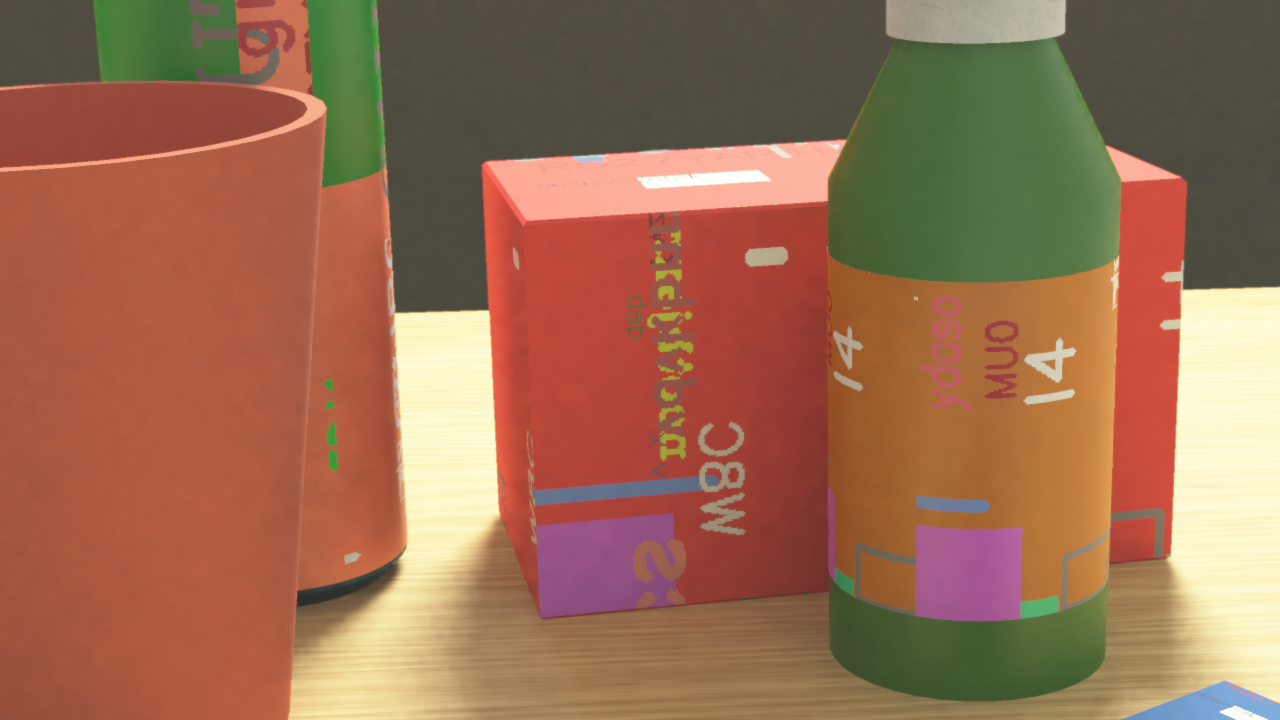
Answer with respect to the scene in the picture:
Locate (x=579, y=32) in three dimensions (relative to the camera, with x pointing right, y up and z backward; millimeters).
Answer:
(-24, 128, -844)

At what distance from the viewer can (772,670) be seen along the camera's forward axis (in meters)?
0.389

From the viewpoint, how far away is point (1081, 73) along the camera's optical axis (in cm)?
85.1

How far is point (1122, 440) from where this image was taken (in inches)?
16.82

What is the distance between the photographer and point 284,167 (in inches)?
13.02

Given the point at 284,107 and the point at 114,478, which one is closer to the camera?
the point at 114,478

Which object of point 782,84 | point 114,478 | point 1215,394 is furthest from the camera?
point 782,84

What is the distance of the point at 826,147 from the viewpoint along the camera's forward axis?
0.458 meters

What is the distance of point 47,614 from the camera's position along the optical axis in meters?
0.331

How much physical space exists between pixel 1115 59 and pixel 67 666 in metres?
0.607

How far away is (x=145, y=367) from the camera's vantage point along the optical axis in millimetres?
321

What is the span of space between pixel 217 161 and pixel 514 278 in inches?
4.06

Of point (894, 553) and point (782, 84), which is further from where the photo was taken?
point (782, 84)

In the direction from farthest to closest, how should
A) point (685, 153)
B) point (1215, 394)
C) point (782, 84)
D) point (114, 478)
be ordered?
point (782, 84), point (1215, 394), point (685, 153), point (114, 478)

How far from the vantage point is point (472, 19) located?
0.842 metres

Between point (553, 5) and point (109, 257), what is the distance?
54.5cm

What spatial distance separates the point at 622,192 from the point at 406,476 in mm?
114

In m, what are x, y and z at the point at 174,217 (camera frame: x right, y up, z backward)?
(-0.068, 0.021, -0.315)

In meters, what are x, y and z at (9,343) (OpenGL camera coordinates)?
(-0.091, 0.002, -0.313)

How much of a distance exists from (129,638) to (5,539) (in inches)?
0.98

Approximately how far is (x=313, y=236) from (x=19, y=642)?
0.256ft

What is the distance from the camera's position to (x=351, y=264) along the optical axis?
41.2 cm

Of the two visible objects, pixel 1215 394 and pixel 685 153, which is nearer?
pixel 685 153
